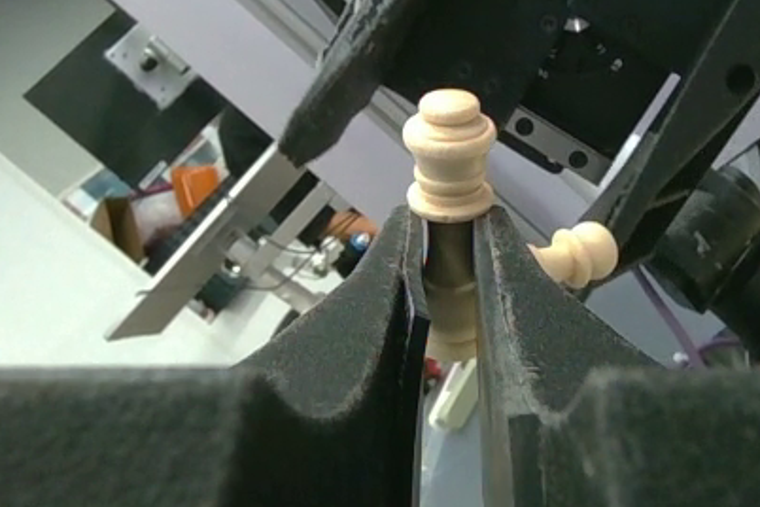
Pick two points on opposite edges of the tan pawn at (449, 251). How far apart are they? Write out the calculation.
Physical size: about 4.6 cm
Opposite edges: (449, 89), (449, 360)
Size in pixels = 360 - 89 = 271 px
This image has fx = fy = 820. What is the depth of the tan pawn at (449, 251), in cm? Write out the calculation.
Depth = focal length * physical size / size in pixels = 820 * 4.6 / 271 = 13.9 cm
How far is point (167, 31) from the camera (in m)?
1.132
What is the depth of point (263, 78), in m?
1.098
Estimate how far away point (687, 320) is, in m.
0.716
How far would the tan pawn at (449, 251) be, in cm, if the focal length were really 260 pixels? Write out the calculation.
Depth = focal length * physical size / size in pixels = 260 * 4.6 / 271 = 4.4 cm
